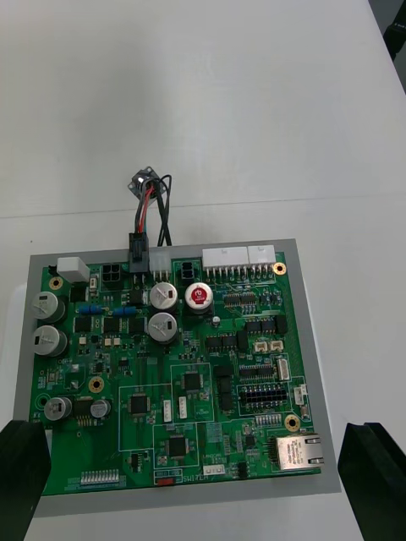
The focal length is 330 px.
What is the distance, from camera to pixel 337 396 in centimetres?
33.5

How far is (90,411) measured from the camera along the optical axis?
0.20 meters

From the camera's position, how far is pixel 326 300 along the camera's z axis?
1.226 feet

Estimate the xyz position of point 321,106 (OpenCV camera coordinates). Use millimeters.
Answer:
(182, -245, 487)

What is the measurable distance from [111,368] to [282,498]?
0.728 feet

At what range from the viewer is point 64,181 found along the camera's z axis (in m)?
0.43

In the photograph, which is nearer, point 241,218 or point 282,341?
point 282,341

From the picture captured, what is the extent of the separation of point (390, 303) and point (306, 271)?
99 millimetres

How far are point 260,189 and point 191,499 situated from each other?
348 millimetres

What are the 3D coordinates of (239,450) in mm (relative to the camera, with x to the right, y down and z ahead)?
(25, 108, 198)

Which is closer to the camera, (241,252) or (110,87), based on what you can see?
(241,252)

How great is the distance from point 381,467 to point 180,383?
0.15 m

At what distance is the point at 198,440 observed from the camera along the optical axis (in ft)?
0.66

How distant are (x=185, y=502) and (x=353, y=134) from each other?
19.07 inches

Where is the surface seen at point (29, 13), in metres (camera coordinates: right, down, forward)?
(-0.289, -0.440, 0.562)

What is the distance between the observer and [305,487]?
0.19 m

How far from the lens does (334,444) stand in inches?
12.60

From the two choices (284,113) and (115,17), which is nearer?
(284,113)

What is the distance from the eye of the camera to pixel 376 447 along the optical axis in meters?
0.08

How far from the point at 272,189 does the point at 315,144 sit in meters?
0.10

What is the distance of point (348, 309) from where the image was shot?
14.55 inches

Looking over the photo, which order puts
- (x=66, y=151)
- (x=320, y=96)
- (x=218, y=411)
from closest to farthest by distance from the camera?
1. (x=218, y=411)
2. (x=66, y=151)
3. (x=320, y=96)

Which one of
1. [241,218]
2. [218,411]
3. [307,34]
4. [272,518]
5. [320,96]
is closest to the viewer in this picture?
[218,411]
